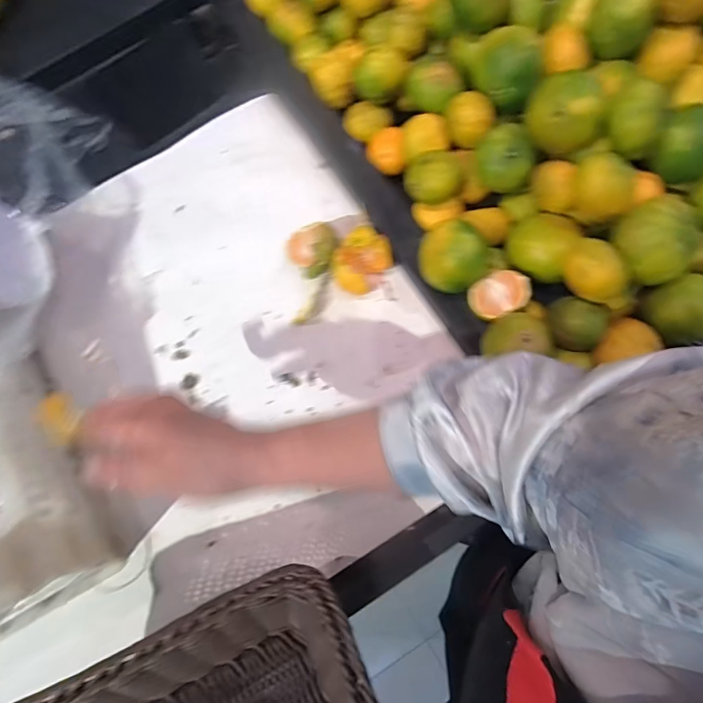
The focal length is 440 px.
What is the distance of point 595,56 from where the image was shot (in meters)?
0.469

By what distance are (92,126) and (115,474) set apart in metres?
0.591

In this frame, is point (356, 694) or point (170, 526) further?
point (170, 526)

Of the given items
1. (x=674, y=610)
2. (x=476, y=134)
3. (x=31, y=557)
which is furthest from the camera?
(x=476, y=134)

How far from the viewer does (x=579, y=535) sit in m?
0.163

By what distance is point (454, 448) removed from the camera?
0.932ft

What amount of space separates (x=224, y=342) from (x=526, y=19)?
1.708ft

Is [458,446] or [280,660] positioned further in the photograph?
[280,660]

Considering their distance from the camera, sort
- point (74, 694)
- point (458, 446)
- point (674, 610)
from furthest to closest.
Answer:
point (74, 694) → point (458, 446) → point (674, 610)

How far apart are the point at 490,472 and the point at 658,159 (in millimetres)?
396

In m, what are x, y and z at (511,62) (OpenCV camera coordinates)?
(0.165, -0.290, 0.451)

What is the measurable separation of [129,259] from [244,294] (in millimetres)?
168

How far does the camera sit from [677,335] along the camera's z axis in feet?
1.339

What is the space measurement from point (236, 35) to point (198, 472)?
2.249 ft

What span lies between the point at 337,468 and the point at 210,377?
0.304 m

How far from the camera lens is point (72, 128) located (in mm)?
683

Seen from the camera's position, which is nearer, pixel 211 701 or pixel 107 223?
pixel 211 701

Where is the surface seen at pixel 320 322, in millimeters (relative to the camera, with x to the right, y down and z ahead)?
(-33, -31, 541)

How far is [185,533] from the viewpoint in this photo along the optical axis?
1.672ft

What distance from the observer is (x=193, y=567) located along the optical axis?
0.496 m

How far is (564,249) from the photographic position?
43.6 centimetres

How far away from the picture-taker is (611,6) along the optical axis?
43.1 centimetres

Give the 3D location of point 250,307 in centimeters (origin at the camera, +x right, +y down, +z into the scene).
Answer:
(-12.1, -5.1, 57.4)
